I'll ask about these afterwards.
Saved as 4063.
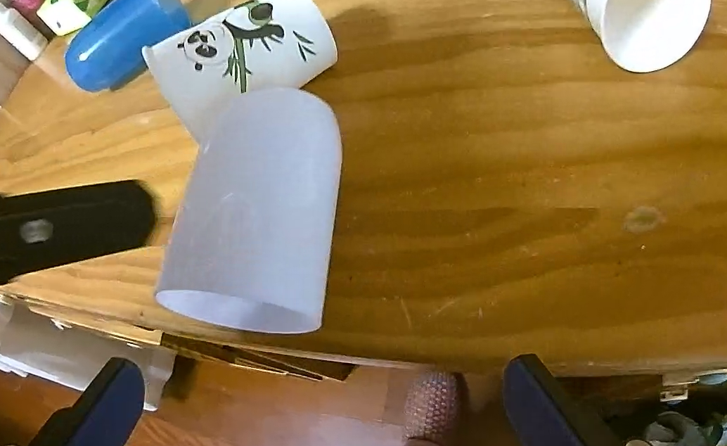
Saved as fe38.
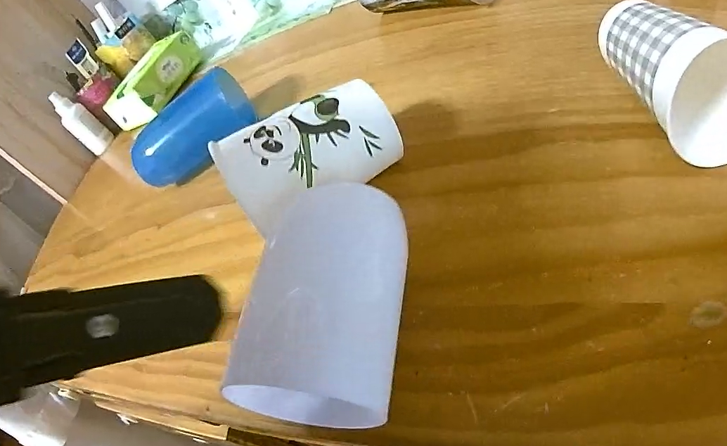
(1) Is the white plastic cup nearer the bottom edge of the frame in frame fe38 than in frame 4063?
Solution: Yes
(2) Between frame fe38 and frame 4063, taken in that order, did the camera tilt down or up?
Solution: Down
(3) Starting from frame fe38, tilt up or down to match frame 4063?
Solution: Down
